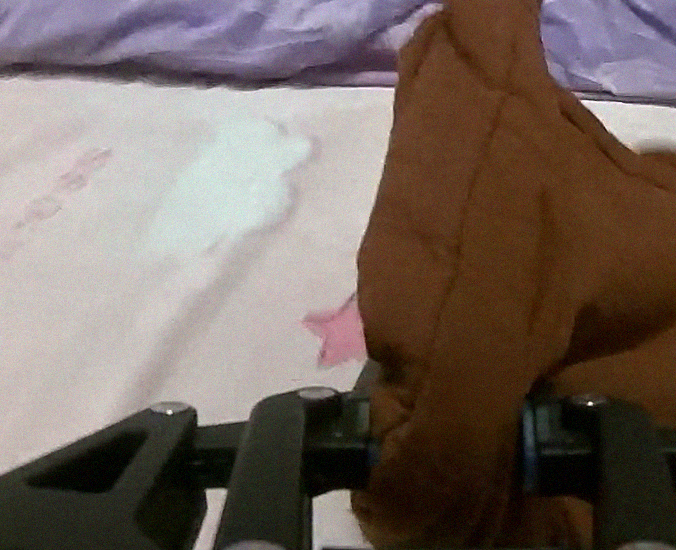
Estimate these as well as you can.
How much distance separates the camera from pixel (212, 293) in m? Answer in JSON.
{"value_m": 0.383}
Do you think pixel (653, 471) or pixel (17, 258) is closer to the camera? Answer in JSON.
{"value": "pixel (653, 471)"}
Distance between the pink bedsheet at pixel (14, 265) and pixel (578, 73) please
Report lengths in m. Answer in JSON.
{"value_m": 0.459}
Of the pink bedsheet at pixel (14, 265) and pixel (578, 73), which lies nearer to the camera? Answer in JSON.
{"value": "pink bedsheet at pixel (14, 265)"}
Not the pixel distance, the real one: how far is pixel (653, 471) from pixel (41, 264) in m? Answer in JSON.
{"value_m": 0.390}
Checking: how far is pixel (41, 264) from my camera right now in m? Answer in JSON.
{"value_m": 0.396}
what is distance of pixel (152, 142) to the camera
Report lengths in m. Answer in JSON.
{"value_m": 0.481}
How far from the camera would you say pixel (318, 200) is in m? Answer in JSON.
{"value_m": 0.438}
